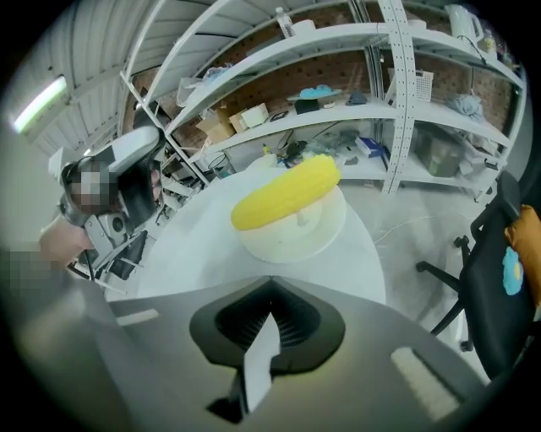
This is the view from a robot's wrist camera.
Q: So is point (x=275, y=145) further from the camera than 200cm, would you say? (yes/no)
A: No
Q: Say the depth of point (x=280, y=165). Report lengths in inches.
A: 42.5in
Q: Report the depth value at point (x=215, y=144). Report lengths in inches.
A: 41.1in
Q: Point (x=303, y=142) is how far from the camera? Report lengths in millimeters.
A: 1131mm
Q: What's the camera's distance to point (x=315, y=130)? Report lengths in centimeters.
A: 106.3cm
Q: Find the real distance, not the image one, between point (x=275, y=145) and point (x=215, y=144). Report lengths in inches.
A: 25.0in
